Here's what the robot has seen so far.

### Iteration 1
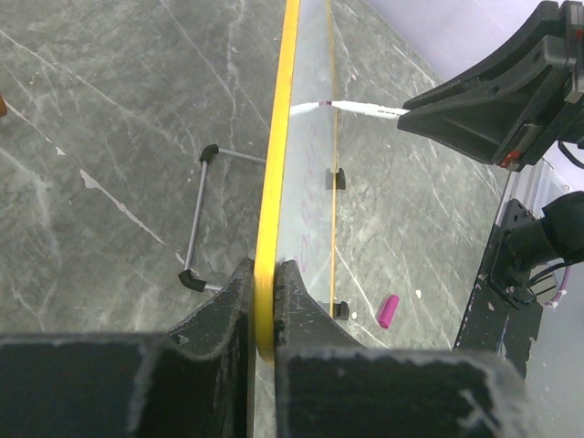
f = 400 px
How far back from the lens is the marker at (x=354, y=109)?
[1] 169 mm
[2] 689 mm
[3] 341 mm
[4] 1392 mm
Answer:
3
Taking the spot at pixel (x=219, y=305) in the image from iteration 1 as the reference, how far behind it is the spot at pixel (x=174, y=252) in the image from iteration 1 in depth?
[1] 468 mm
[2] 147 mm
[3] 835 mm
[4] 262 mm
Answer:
4
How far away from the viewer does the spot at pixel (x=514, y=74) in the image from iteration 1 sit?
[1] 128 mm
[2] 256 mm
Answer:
2

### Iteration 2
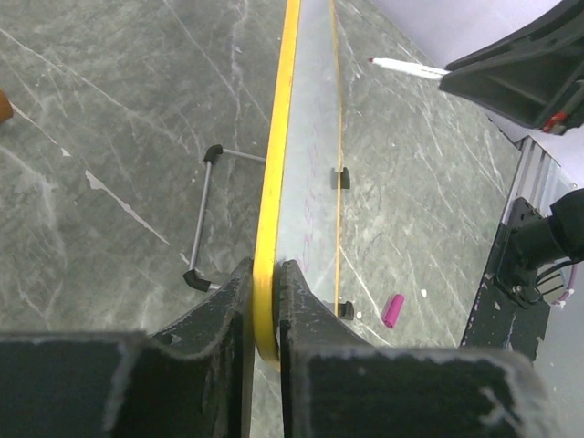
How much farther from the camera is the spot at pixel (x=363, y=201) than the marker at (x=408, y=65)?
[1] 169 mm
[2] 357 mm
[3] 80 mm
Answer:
1
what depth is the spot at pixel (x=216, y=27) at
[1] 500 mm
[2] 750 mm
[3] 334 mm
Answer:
1
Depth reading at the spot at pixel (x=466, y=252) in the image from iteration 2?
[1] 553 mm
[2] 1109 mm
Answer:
1
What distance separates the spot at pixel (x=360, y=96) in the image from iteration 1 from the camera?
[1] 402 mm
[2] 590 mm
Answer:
2
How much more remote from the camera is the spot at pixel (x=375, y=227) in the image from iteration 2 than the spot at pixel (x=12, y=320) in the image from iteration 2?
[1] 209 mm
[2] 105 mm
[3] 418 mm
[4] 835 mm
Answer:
1
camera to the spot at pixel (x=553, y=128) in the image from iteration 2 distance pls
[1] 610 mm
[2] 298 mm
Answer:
2
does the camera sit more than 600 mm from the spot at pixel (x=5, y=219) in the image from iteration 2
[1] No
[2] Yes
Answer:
1
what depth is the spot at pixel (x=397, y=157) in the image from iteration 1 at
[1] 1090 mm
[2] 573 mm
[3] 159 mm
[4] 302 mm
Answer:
2
